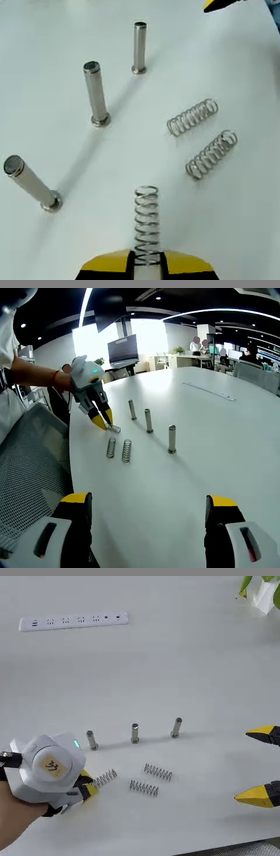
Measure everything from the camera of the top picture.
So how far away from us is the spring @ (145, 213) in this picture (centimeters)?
13.2 centimeters
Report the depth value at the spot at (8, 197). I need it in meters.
0.134 meters
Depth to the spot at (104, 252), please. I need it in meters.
0.116 meters
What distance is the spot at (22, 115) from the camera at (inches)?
7.2 inches
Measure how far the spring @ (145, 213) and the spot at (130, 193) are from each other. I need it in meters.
0.018 meters
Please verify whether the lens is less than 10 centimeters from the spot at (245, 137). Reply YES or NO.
NO
